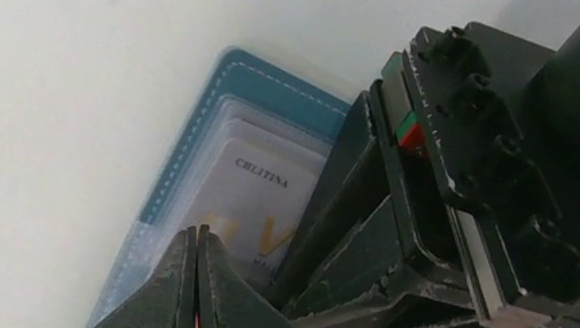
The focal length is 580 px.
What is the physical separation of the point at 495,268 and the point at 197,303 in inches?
1.97

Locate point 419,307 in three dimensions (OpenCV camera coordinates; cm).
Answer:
(2.8, 3.2, 13.2)

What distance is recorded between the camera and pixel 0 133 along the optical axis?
0.149m

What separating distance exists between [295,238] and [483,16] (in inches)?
3.67

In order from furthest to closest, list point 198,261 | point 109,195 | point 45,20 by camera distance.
point 109,195
point 45,20
point 198,261

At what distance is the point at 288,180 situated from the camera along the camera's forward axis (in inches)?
6.74

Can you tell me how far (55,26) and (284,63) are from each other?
0.066 meters

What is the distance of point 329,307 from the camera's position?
139 mm

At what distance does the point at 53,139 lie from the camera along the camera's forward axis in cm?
15.5

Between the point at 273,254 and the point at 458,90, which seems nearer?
the point at 458,90

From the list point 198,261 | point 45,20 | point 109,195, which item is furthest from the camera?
point 109,195

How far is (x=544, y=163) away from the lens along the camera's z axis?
0.380ft

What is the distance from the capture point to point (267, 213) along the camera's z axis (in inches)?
6.77

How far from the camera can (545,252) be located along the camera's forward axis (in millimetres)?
101

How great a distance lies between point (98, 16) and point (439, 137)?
0.302ft

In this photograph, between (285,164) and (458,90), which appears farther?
(285,164)

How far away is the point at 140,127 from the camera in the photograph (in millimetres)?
163

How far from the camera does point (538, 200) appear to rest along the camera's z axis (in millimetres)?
108

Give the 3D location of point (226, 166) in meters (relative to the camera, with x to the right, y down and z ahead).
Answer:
(-0.018, 0.001, 0.163)

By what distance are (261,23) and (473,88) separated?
0.066m

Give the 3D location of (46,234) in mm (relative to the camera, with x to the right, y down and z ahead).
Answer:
(-72, 21, 162)

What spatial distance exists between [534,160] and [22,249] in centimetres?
13.4

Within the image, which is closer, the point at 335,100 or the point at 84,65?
the point at 84,65
